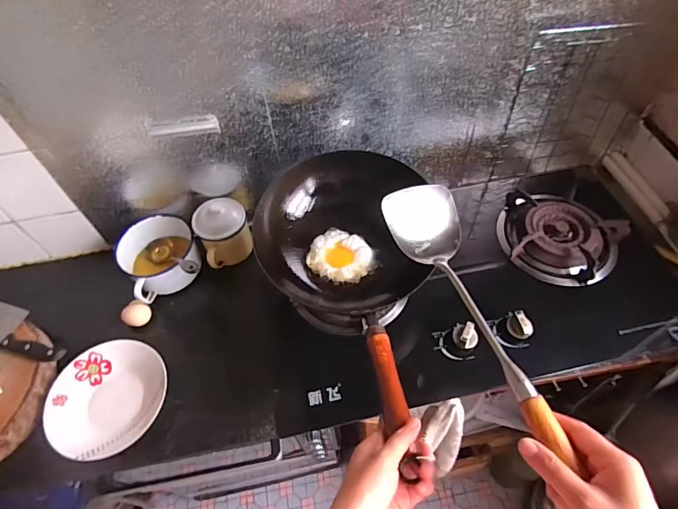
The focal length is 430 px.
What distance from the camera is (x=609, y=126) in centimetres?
86.0

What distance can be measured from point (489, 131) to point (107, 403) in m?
0.869

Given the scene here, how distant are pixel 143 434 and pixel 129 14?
622mm

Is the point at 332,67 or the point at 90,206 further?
the point at 90,206

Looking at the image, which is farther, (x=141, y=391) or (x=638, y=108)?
(x=638, y=108)

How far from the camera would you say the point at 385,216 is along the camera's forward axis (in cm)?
51.0

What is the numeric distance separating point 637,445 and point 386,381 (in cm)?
92.0

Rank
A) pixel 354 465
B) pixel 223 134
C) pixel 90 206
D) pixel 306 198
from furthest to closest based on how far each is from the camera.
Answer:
pixel 90 206 > pixel 223 134 > pixel 306 198 > pixel 354 465

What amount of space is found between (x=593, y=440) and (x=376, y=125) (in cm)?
61.2

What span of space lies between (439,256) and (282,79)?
40.3 centimetres

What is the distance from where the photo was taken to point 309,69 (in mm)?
690

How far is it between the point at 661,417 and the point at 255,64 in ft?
3.857

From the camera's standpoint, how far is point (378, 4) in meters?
0.627

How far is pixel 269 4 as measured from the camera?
602mm

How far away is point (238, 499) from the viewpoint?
1.290m

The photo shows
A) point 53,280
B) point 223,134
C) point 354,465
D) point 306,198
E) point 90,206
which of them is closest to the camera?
point 354,465

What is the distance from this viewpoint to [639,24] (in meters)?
0.719

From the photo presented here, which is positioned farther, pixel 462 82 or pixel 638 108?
pixel 638 108

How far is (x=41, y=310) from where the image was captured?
957 mm

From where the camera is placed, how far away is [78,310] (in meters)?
0.968

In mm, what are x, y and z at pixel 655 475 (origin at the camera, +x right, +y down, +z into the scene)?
(757, 529, 1014)

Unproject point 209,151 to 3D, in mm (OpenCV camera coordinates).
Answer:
(-234, -187, 779)

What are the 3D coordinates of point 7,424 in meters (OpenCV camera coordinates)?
(-0.516, 0.265, 0.670)
